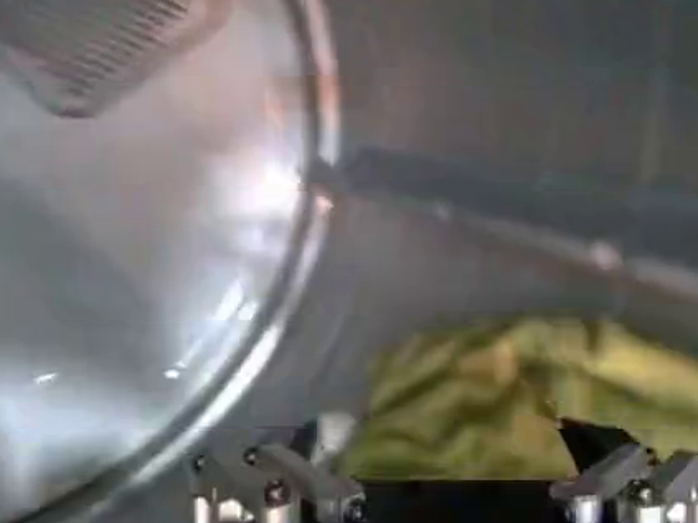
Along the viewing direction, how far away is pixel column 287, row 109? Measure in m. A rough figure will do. 0.51 m.
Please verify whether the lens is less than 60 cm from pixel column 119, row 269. Yep.
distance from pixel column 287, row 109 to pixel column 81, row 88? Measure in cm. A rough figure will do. 16 cm.
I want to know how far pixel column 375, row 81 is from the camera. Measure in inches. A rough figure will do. 19 in.
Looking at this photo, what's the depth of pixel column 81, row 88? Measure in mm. 441 mm.
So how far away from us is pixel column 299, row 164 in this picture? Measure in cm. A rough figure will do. 52 cm.
